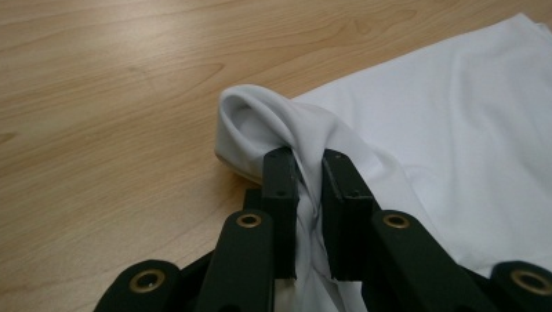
- farther from viewpoint the cloth located at (467,120) vs the point at (358,174): the cloth located at (467,120)
- camera range to the point at (35,79): 13.9 centimeters
- lens-to-point at (71,250) distance: 10.6 centimeters
- depth at the point at (250,71): 16.6 centimeters
- the point at (478,61) depth estimate: 20.5 centimeters
- 3D dist the cloth located at (467,120) to the point at (358,174): 12.7 centimeters
- camera proximity the point at (512,37) vs the point at (105,274): the point at (105,274)
